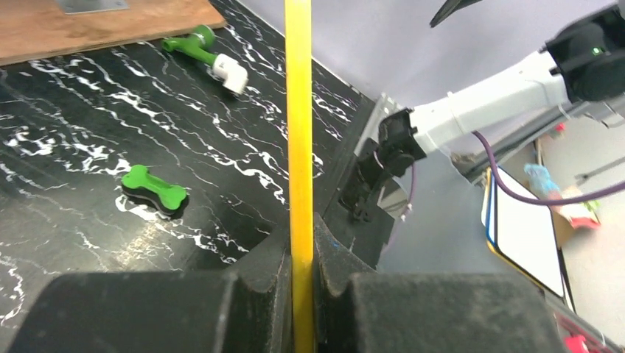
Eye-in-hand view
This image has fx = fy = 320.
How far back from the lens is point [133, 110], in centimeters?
45.5 centimeters
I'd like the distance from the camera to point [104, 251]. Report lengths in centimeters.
35.0 centimeters
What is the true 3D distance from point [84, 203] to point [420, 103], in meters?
0.723 meters
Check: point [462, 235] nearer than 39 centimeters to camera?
no
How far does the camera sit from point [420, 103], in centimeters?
79.2 centimeters
